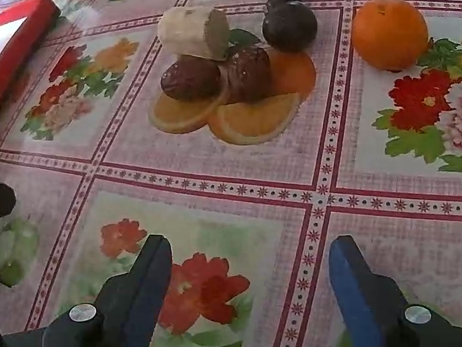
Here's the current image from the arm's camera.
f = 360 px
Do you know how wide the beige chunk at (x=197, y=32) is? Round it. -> ~1 inch
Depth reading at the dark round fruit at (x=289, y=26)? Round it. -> ~7 inches
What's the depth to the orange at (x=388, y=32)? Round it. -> ~6 inches
